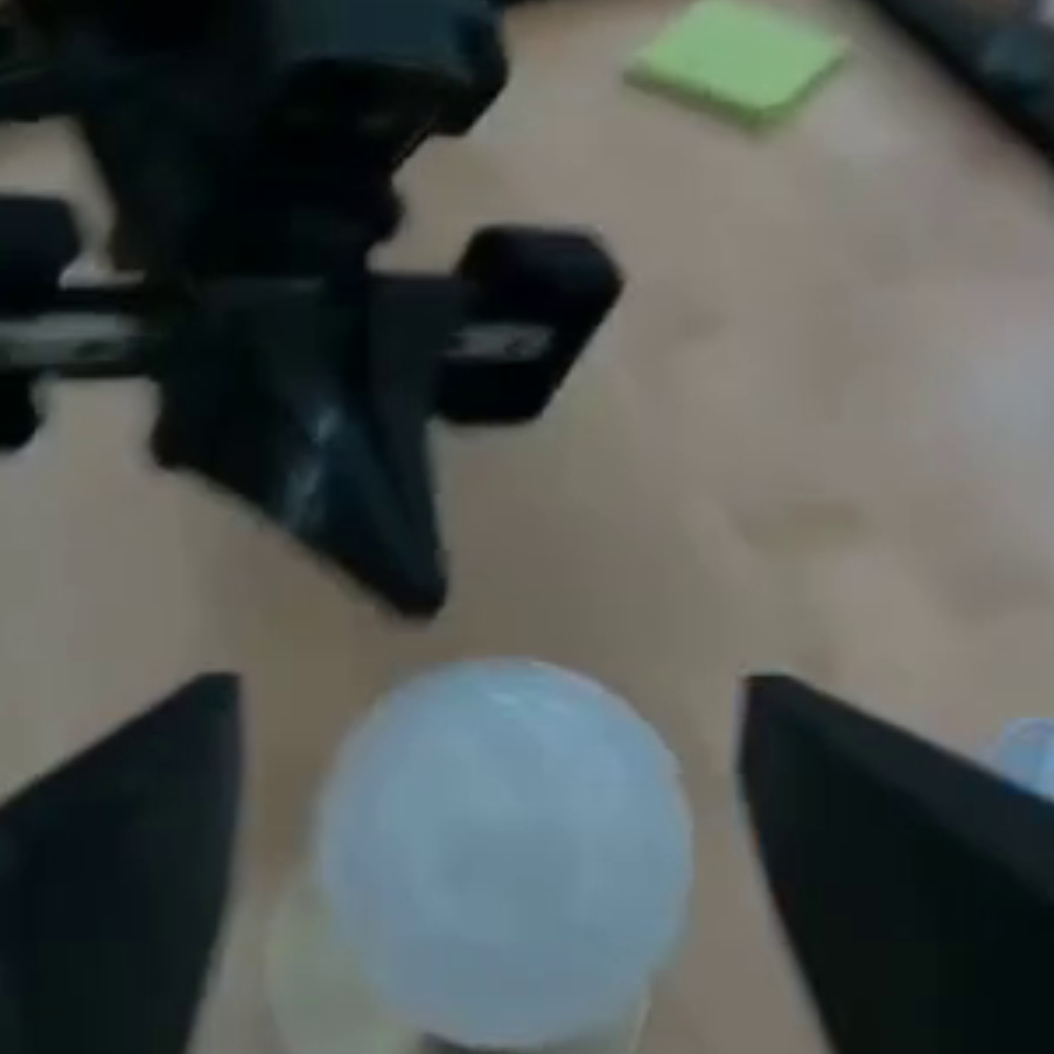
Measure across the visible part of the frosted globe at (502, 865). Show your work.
Physical size ~ 5.8 cm
Edges: (502, 663), (502, 1045)
Apparent size = 1045 - 663 = 382 px
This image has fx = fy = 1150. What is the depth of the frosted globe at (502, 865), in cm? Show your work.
Distance from the camera = focal length * physical size / apparent size = 1150 * 5.8 / 382 = 17.5 cm
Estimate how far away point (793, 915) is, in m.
0.095
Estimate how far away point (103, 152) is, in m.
0.290
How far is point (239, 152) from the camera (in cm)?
25.8
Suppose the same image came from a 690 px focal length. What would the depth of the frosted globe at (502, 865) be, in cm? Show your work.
Distance from the camera = focal length * physical size / apparent size = 690 * 5.8 / 382 = 10.5 cm
